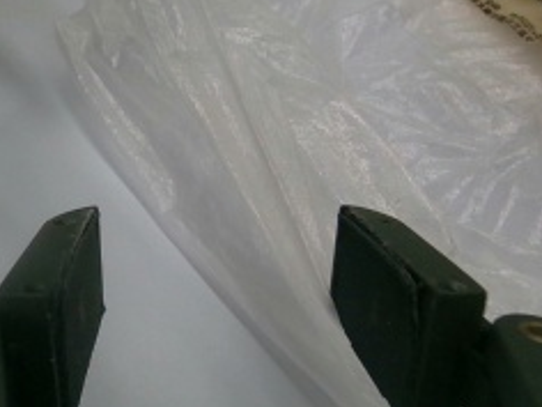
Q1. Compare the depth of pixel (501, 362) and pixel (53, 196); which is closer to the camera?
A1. pixel (501, 362)

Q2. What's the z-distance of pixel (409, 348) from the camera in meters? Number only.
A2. 0.078

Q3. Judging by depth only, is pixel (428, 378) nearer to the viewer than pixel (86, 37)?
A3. yes

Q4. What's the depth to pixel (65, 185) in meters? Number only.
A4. 0.193

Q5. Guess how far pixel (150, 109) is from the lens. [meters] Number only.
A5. 0.211

